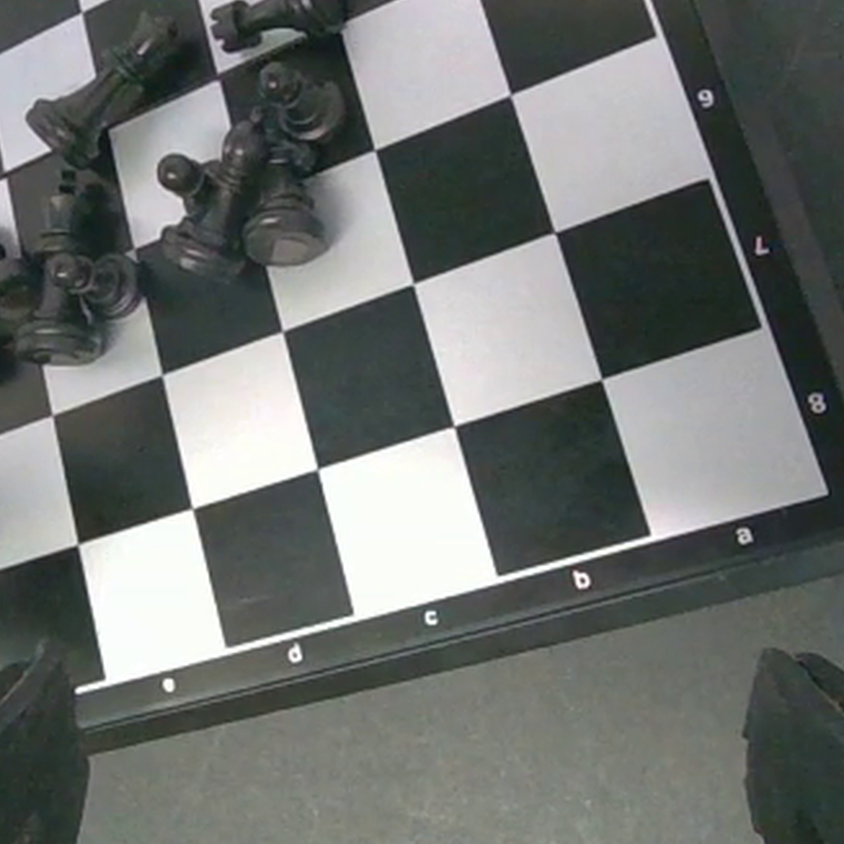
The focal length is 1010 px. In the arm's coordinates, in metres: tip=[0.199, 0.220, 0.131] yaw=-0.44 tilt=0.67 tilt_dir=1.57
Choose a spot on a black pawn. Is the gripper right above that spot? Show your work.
Black pawn: at (305, 3)
Spot straight below the gripper: (585, 607)
Gap right in the picture ~ -0.052 m
Gap up in the picture ~ 0.126 m
Picture right, in the arm's axes = (cos(yaw), sin(yaw)) = (cos(-0.44), sin(-0.44)) = (0.905, -0.426)
Picture up, in the arm's axes = (-sin(yaw), cos(yaw)) = (0.426, 0.905)
Move = gap right * picture right + gap up * picture up = -0.052 * (0.905, -0.426) + 0.126 * (0.426, 0.905) = (0.007, 0.136) m
Target = tip + move = (0.199, 0.220) + (0.007, 0.136) = (0.206, 0.356) m
Length of the move = sqrt(0.007**2 + 0.136**2) = 0.136 m
Lined up (within 0.02 m)? 0.136 >= 0.02, so no
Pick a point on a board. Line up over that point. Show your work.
Board: at (558, 398)
Spot straight below the gripper: (585, 607)
Gap right in the picture ~ -0.004 m
Gap up in the picture ~ 0.040 m
Picture right, in the arm's axes = (cos(yaw), sin(yaw)) = (cos(-0.44), sin(-0.44)) = (0.905, -0.426)
Picture up, in the arm's axes = (-sin(yaw), cos(yaw)) = (0.426, 0.905)
Move = gap right * picture right + gap up * picture up = -0.004 * (0.905, -0.426) + 0.040 * (0.426, 0.905) = (0.013, 0.038) m
Target = tip + move = (0.199, 0.220) + (0.013, 0.038) = (0.212, 0.258) m
Length of the move = sqrt(0.013**2 + 0.038**2) = 0.040 m
Lined up before the move (within 0.02 m)? 0.040 >= 0.02, so no
